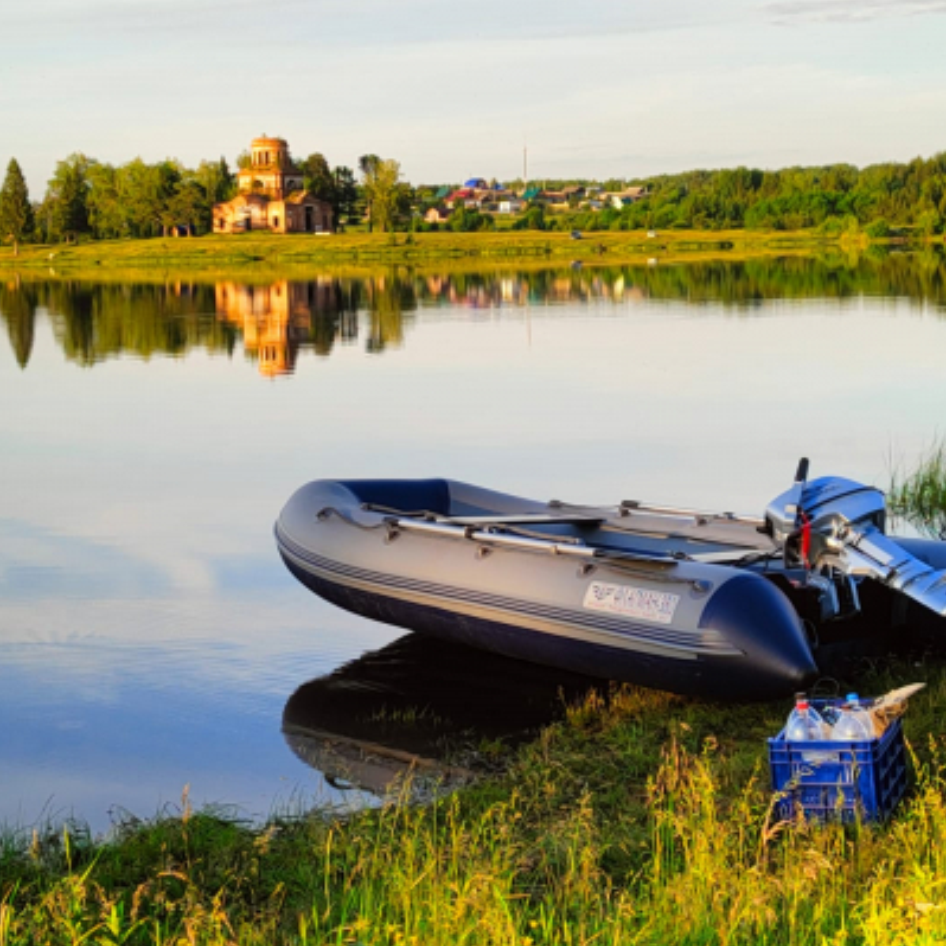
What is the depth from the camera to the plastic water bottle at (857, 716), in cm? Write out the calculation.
Edges: (854, 693), (854, 741)
Physical span across the line of sight ~ 18.7 cm
Span in pixels = 741 - 693 = 48 px
Focal length ~ 1480 px
Distance from the camera = focal length * physical span / span in pixels = 1480 * 18.7 / 48 = 576.6 cm
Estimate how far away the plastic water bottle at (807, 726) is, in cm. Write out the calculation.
Edges: (798, 694), (818, 759)
Physical span across the line of sight ~ 27.4 cm
Span in pixels = sqrt((818 - 798)**2 + (759 - 694)**2) = 68 px
Distance from the camera = focal length * physical span / span in pixels = 1480 * 27.4 / 68 = 596.4 cm
